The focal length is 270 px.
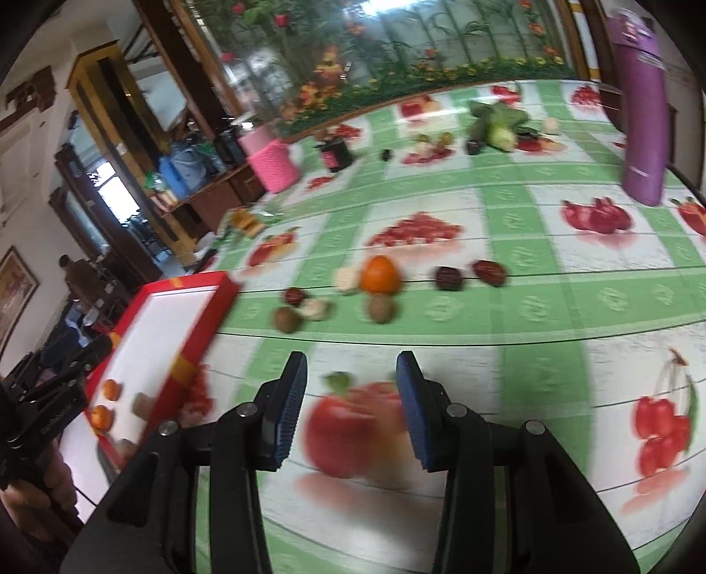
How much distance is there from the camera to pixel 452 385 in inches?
5.69

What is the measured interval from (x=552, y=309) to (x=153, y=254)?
4734 millimetres

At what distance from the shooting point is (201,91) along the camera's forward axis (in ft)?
3.708

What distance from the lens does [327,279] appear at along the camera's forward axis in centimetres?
26.1

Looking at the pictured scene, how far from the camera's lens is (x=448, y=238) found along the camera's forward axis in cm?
23.3

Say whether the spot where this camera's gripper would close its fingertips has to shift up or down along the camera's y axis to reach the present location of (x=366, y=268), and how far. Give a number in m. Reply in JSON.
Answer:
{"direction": "up", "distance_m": 0.054}

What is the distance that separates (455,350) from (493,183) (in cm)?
21.6

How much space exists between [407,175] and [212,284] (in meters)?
0.304

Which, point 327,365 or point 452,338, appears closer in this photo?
point 452,338

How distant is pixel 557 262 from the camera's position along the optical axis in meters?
0.166

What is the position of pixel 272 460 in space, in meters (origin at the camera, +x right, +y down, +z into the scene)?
(-0.022, 0.048, 0.064)

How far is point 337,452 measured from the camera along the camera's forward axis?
5.62 inches

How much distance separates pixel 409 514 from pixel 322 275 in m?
0.218

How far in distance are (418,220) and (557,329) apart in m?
0.174

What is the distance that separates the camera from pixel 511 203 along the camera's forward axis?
0.756ft

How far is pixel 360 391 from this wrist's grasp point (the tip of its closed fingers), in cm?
4.6

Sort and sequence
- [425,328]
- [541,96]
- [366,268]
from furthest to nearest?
[541,96] → [366,268] → [425,328]

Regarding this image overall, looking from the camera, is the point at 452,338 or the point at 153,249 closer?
the point at 452,338

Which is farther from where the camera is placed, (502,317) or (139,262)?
(139,262)

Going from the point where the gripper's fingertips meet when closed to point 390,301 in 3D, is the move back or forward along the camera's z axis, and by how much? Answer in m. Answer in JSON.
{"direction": "forward", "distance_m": 0.060}

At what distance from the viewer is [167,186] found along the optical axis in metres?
1.506

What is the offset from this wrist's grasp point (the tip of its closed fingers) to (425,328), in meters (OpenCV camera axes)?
(0.050, -0.011, 0.052)

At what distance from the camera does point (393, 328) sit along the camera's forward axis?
0.630 ft

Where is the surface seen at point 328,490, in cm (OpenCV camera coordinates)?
(-1.2, 11.6, 12.7)

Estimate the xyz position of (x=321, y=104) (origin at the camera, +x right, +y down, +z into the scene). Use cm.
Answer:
(-14.1, -93.5, 112.8)

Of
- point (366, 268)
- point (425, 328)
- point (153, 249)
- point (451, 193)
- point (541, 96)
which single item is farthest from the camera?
point (153, 249)

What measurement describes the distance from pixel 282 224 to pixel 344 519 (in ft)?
1.270
